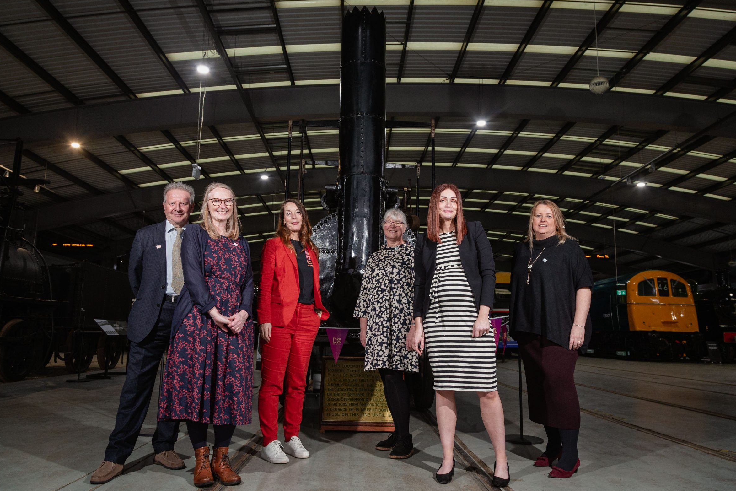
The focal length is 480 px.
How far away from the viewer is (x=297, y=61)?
1216 centimetres

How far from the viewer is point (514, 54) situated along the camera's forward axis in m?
11.9

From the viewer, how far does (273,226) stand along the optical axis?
23.8 meters

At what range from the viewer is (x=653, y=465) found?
3.23 meters

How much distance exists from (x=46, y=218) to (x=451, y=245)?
20.1 metres

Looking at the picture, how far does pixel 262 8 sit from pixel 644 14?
322 inches

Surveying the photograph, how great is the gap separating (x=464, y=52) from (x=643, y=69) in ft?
15.1

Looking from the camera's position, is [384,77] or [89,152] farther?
[89,152]

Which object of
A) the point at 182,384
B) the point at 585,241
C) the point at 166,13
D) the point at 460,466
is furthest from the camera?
the point at 585,241

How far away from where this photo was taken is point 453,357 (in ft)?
9.29

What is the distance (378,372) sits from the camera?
13.9 feet

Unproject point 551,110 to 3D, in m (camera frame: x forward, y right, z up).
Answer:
(13.20, 5.05, 3.71)

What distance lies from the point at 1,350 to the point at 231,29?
7821 millimetres

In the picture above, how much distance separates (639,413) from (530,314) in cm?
316

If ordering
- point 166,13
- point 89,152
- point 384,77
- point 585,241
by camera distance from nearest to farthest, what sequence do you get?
point 384,77, point 166,13, point 89,152, point 585,241

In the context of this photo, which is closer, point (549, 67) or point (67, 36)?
point (67, 36)

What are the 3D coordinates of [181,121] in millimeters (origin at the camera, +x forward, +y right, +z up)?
(12980, -5106, 3407)

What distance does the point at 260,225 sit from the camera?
2441 cm

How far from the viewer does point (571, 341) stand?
2.99 m

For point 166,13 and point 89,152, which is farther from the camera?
point 89,152

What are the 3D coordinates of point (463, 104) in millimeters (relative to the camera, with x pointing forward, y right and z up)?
(13227, 2621, 3889)

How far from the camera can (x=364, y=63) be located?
5.23m

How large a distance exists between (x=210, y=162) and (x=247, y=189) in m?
1.83
